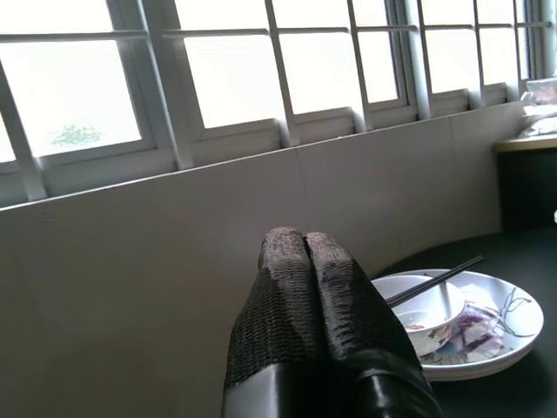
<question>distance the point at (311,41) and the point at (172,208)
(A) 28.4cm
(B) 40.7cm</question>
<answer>(B)</answer>
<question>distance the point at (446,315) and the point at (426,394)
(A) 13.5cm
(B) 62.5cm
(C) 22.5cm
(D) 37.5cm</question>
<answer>(D)</answer>
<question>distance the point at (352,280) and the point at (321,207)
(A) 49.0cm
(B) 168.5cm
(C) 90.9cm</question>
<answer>(A)</answer>
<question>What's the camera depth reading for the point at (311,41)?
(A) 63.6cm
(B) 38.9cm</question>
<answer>(A)</answer>
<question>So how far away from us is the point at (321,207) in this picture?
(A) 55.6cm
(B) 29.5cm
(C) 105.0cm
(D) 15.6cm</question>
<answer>(A)</answer>
